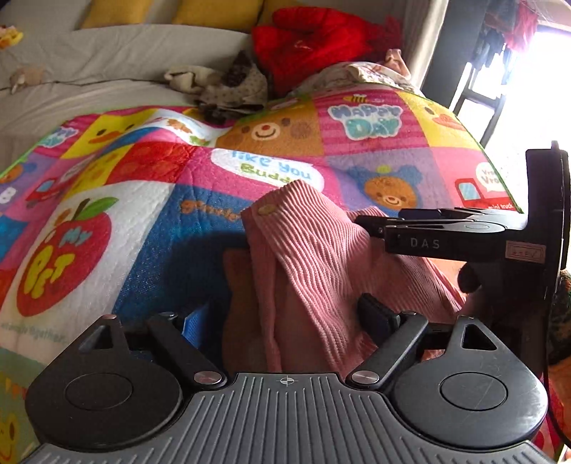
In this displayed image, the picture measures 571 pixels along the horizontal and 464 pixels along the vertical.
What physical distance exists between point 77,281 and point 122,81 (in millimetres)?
991

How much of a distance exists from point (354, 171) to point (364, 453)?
0.414 metres

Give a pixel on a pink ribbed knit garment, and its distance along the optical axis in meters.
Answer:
(307,264), 0.136 meters

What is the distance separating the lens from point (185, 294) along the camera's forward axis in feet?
0.531

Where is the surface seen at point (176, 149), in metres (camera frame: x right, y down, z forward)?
(-0.135, -0.106, 0.297)

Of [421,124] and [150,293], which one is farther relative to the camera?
[421,124]

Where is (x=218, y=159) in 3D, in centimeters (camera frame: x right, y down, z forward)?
(-8.0, -8.9, 29.8)

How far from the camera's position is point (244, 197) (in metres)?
0.262

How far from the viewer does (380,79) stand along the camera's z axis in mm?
618

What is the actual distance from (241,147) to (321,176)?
17.0cm

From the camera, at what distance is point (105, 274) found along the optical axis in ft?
0.499

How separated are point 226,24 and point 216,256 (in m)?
1.171

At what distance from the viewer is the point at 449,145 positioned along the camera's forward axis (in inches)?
15.92

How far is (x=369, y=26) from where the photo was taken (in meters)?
0.745

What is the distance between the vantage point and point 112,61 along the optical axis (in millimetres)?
793

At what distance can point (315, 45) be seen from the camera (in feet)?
2.439

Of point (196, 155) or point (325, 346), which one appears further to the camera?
point (196, 155)

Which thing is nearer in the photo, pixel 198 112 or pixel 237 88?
pixel 198 112

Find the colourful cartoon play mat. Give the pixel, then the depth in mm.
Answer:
(150, 221), 202 mm
